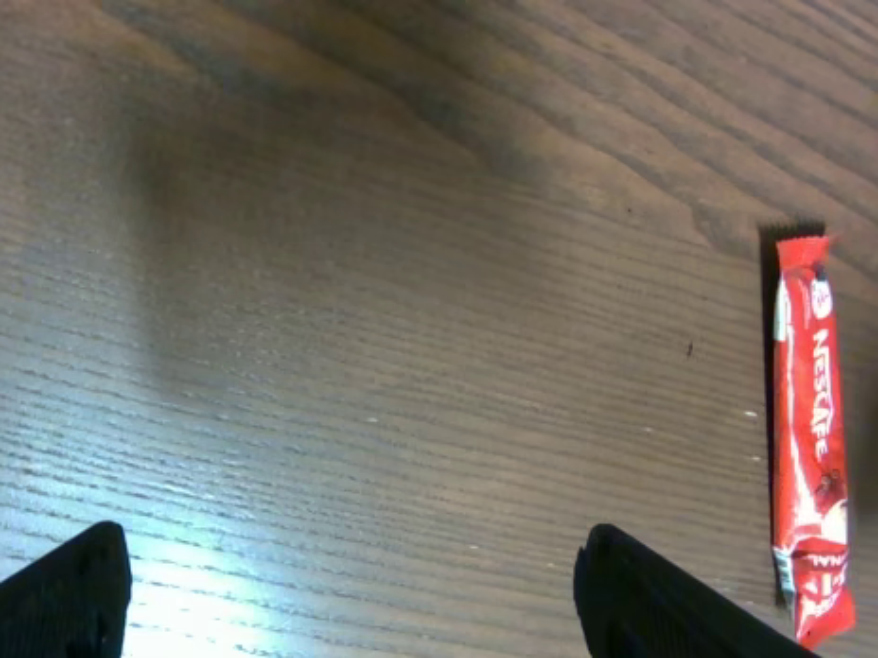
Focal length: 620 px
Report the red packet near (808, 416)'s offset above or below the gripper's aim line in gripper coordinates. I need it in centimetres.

Down by 5.2 cm.

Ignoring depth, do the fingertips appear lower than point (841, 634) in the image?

No.

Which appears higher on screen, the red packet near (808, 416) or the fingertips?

The red packet near (808, 416).

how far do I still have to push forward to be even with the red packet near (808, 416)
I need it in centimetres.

12.0 cm.

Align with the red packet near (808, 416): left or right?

Right.

